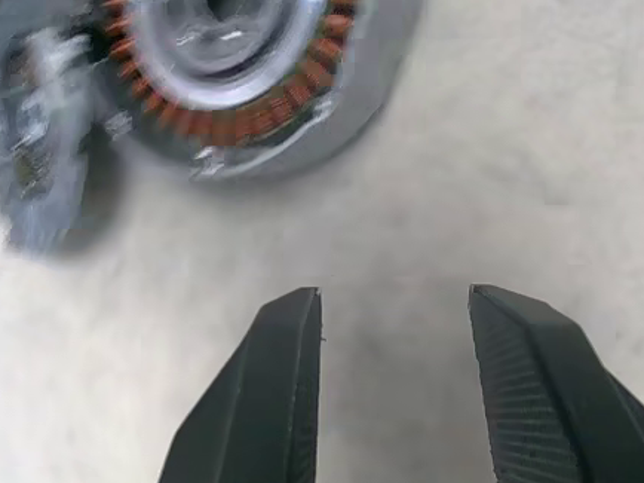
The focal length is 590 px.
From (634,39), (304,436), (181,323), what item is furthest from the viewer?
(181,323)

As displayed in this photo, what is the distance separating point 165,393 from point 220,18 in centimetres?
11.5

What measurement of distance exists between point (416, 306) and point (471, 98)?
2.00 inches

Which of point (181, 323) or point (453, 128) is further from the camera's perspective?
point (181, 323)

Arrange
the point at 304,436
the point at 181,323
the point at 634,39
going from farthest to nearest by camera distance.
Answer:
the point at 181,323
the point at 634,39
the point at 304,436

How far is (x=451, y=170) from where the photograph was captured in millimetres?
136

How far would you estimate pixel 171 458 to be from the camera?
2.56 inches

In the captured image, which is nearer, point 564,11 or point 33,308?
point 564,11

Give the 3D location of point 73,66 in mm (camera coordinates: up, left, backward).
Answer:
(47, 67, -159)

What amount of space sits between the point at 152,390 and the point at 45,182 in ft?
0.240

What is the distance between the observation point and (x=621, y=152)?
0.120 metres

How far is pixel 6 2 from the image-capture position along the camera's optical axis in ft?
0.592

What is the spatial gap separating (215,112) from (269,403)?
0.089 meters

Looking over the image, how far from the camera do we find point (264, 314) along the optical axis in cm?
9.1

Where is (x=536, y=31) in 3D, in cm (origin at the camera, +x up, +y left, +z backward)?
(4.5, -4.6, -12.5)

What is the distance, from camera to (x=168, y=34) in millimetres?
143

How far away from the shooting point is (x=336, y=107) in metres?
0.127

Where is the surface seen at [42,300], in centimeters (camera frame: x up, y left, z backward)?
(-2.1, 10.0, -20.9)

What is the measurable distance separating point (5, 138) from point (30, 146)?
16 millimetres

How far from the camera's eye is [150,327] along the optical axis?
0.610ft

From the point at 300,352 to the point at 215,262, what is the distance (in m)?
0.099

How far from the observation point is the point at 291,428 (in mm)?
66

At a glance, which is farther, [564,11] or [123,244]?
[123,244]
